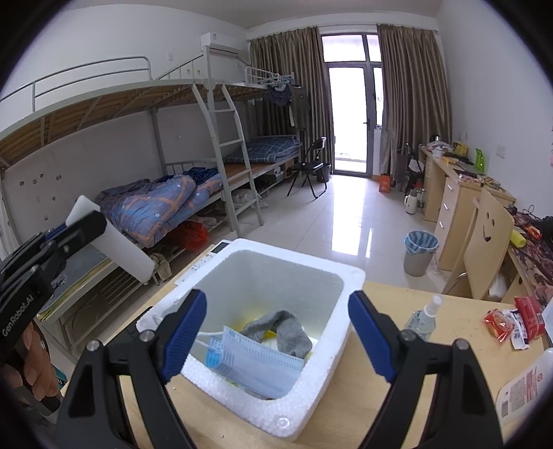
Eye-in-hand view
hey which is further back, the spot at (x=247, y=195) or the spot at (x=145, y=226) -> the spot at (x=247, y=195)
i need the depth for the spot at (x=178, y=136) -> 2.29 m
Which one is closer up, the spot at (x=330, y=181) or the spot at (x=335, y=221)? -> the spot at (x=335, y=221)
Give the depth of the spot at (x=338, y=212) relative to the camera. -> 2.30 m
Depth reading at the spot at (x=415, y=192)? -> 2.03 m
Based on this photo, what's the distance between the spot at (x=178, y=136) and the spot at (x=145, y=226)? -> 1.75 m
